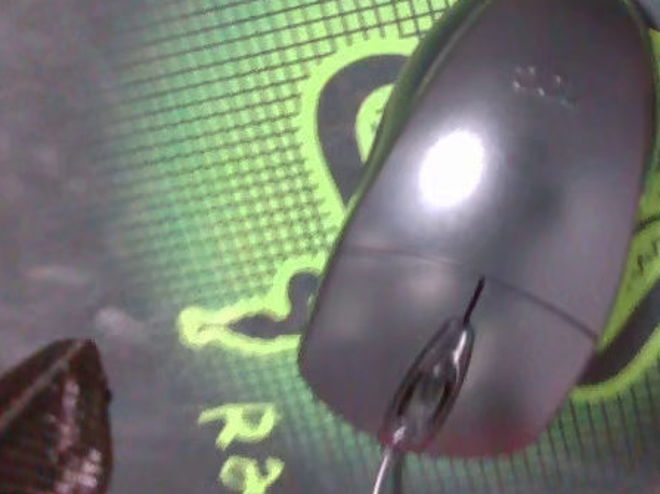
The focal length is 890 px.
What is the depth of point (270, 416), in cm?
22.3
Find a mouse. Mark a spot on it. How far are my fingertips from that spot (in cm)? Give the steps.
Where the fingertips would meet: at (446, 403), depth ≈ 12.0 cm
Mouse: at (476, 266), depth ≈ 17.2 cm
Ahead = object depth − fingertip depth = 17.2 − 12.0 = 5.2 cm
Right of the fingertips ≈ 0.8 cm
Down from the fingertips ≈ -1.3 cm
Straight-line distance = √(ahead² + right² + down²) = √(5.2² + 0.8² + (-1.3)²) = 5.4 cm
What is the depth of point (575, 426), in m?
0.219
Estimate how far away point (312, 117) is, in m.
0.198
